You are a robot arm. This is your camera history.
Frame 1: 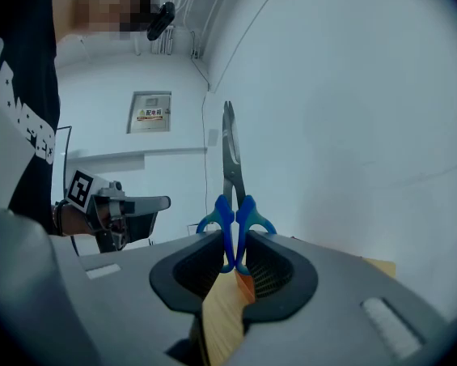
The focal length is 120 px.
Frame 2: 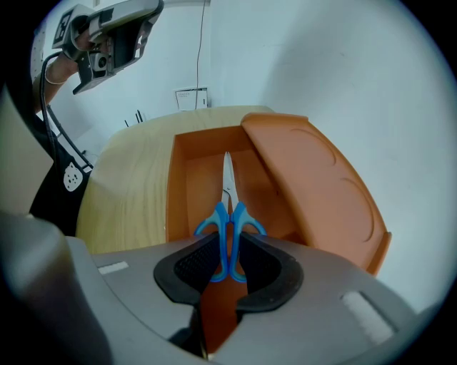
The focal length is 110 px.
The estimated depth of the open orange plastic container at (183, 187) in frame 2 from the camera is 14.7 cm.
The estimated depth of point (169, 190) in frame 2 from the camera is 9.7 cm.
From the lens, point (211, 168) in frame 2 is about 18.0 cm away.
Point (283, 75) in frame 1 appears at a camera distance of 40.2 cm.
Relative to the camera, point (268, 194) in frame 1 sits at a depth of 65.0 cm.
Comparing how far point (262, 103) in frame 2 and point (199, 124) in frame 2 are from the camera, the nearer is point (199, 124) in frame 2.
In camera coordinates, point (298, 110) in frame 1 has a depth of 39.5 cm.
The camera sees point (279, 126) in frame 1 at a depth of 50.2 cm.
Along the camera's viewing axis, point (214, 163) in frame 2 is 18.7 cm out.
